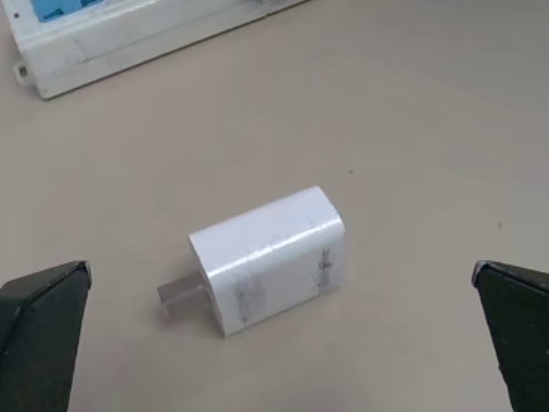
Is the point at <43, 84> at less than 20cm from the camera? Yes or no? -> No
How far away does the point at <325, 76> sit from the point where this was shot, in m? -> 0.276
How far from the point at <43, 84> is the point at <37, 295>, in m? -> 0.220
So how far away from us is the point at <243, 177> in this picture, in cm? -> 24.1
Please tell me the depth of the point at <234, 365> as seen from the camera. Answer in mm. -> 191
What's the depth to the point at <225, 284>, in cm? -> 18.0
